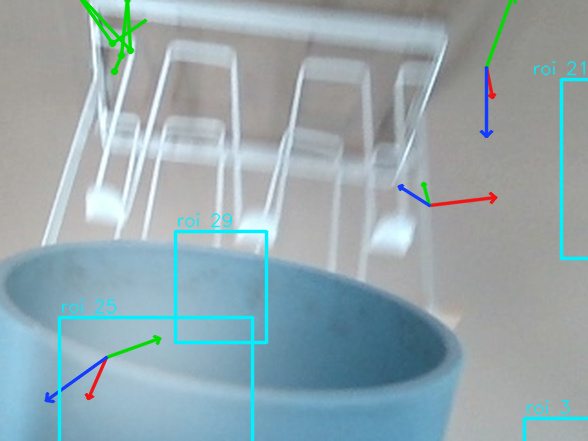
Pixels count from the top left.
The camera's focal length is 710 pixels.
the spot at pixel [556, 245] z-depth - 627 mm
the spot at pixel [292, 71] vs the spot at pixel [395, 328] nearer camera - the spot at pixel [395, 328]
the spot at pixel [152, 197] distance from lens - 594 mm
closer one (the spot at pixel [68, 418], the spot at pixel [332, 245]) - the spot at pixel [68, 418]
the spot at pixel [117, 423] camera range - 87 mm
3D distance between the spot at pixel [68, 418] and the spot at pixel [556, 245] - 595 mm
